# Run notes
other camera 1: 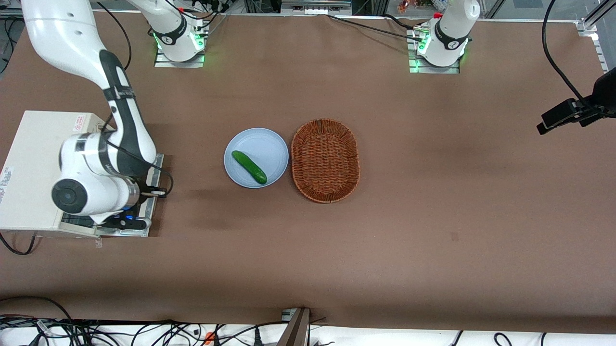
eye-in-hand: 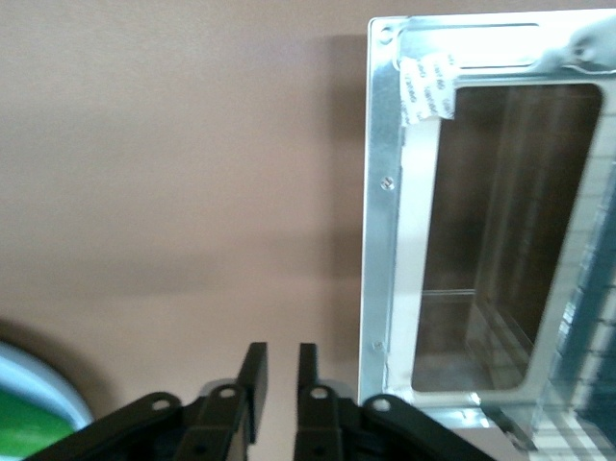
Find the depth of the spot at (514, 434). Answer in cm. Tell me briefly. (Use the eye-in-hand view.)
The camera depth at the spot at (514, 434) is 30.9 cm.
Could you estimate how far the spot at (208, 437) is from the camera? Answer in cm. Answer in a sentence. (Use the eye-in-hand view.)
Relative to the camera, the spot at (208, 437) sits at a depth of 8.1 cm.
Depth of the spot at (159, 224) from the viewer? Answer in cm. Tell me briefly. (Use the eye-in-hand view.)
The camera depth at the spot at (159, 224) is 25.5 cm.
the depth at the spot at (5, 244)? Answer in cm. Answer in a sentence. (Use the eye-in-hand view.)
The camera is separated from the spot at (5, 244) by 25.5 cm.
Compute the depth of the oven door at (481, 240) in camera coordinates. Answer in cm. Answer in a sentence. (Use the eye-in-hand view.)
The distance between the lens and the oven door at (481, 240) is 27.4 cm.
